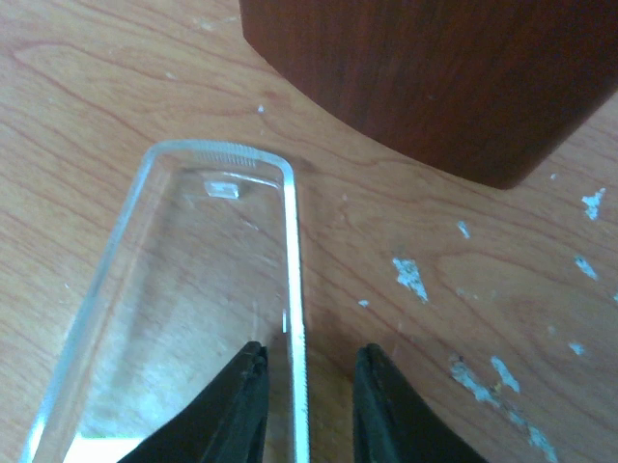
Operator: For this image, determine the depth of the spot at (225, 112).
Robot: 11.3 cm
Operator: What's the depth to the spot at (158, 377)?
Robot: 10.2 cm
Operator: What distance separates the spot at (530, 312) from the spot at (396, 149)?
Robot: 5.6 cm
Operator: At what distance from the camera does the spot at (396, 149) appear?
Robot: 10.7 cm
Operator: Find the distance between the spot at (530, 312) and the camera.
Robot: 9.9 cm
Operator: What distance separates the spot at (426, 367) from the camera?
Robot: 9.9 cm
